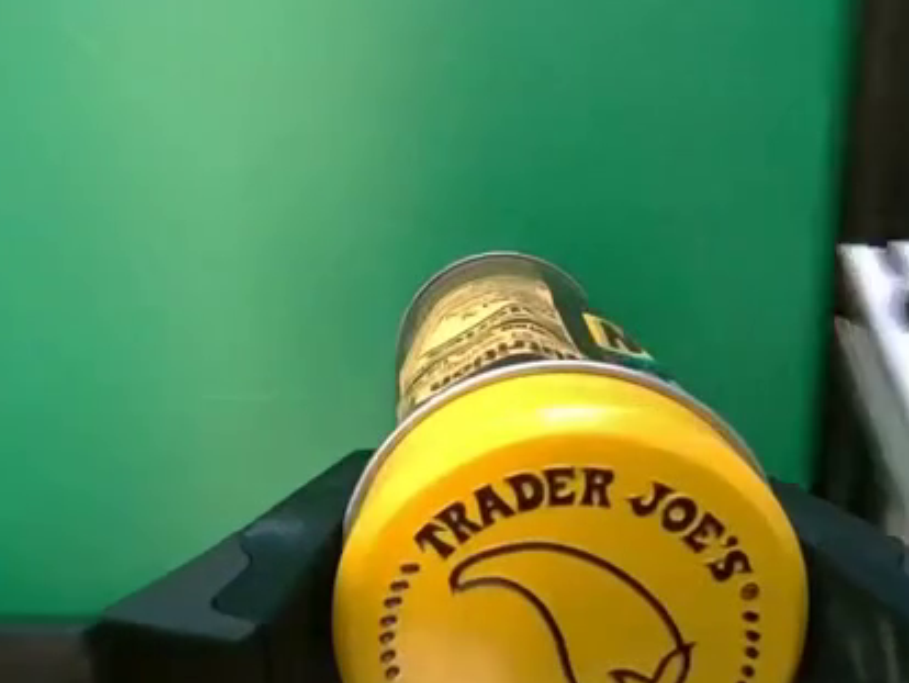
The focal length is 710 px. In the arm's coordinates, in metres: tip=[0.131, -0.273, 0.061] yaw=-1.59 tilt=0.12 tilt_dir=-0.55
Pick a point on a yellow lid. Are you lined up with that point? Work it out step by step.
Yellow lid: at (571, 605)
Where the gripper would land: (519, 482)
Error right in the picture ~ -0.001 m
Error up in the picture ~ 0.006 m, after correcting for the viewing angle (in raw pixels, the point is below the landing spot)
Picture right, in the arm's axes = (cos(yaw), sin(yaw)) = (cos(-1.59), sin(-1.59)) = (-0.019, -1.000)
Picture up, in the arm's axes = (-sin(yaw), cos(yaw)) = (1.000, -0.019)
Move = error right * picture right + error up * picture up = -0.001 * (-0.019, -1.000) + 0.006 * (1.000, -0.019) = (0.006, 0.001) m
Goal = tip + move = (0.131, -0.273) + (0.006, 0.001) = (0.137, -0.272) m
Length of the move = sqrt(0.006**2 + 0.001**2) = 0.006 m
Lined up (within 0.02 m)? 0.006 < 0.02, so yes
